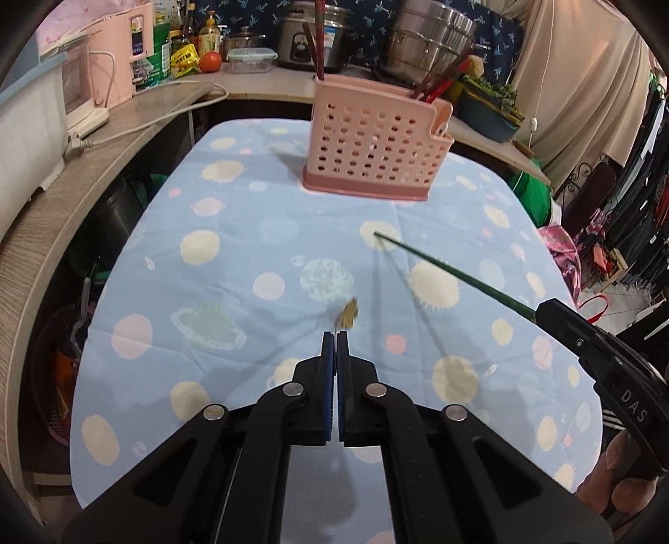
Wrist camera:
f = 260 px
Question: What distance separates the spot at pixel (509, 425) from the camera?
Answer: about 182 millimetres

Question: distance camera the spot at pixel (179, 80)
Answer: about 503 millimetres

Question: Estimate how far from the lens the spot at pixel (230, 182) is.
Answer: about 311 millimetres

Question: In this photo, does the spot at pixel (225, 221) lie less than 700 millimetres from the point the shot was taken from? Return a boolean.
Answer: true

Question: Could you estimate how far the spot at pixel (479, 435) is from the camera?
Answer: about 51 millimetres

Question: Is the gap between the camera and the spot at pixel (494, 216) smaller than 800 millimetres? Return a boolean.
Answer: true

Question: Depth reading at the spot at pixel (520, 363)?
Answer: about 226 millimetres

